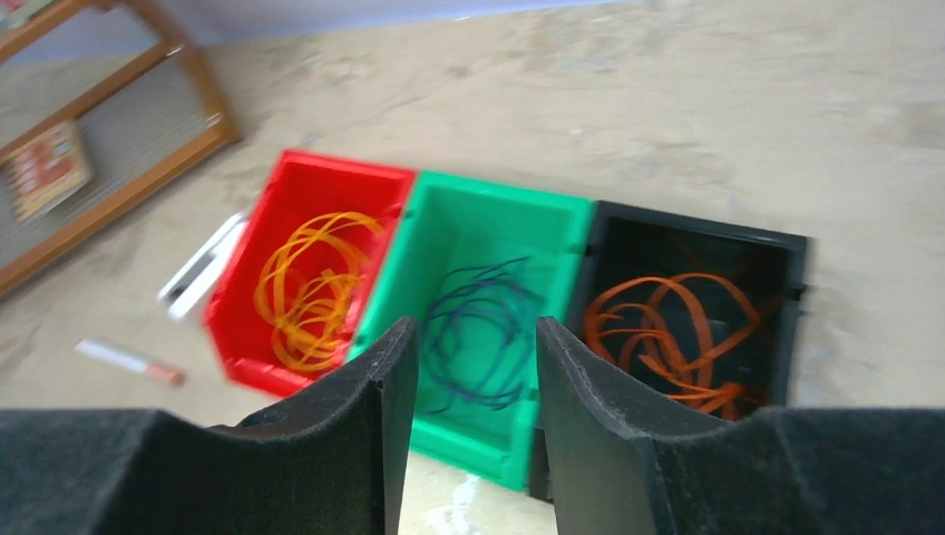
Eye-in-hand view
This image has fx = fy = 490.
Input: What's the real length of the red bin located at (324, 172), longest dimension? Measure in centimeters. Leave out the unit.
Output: 18.2
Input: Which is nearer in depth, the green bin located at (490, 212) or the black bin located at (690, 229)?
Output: black bin
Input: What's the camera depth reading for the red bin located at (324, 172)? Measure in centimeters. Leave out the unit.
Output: 36.0
